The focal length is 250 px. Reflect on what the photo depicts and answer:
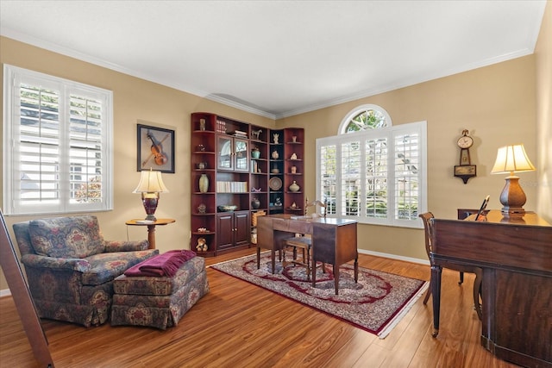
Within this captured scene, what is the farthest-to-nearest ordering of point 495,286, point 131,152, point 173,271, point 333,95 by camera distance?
1. point 333,95
2. point 131,152
3. point 173,271
4. point 495,286

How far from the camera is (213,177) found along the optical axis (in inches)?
182

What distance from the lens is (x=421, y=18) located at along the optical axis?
8.70ft

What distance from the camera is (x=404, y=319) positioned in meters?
2.33

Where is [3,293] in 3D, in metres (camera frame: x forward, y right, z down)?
(2.85, -3.07, 1.24)

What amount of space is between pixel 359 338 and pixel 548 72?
122 inches

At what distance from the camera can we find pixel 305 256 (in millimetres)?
3805

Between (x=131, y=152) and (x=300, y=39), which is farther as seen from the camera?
(x=131, y=152)

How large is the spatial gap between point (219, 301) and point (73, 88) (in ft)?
10.8

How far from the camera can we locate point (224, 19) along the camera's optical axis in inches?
106

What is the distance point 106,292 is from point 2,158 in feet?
6.73

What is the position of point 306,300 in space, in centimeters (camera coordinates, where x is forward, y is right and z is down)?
(269, 33, 124)

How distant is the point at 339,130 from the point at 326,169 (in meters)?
0.82

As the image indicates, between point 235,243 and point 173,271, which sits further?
point 235,243

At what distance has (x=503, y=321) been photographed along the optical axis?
180 centimetres

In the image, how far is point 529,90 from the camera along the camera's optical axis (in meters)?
3.26

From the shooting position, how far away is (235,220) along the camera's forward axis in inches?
193

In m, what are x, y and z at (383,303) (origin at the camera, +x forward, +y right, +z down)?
(2.60, 1.11, 1.24)

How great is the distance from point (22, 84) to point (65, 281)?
2420 millimetres

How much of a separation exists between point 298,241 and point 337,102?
123 inches

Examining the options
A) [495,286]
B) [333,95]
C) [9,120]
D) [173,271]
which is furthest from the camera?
[333,95]

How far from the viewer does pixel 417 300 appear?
106 inches

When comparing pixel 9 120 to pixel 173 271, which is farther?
pixel 9 120
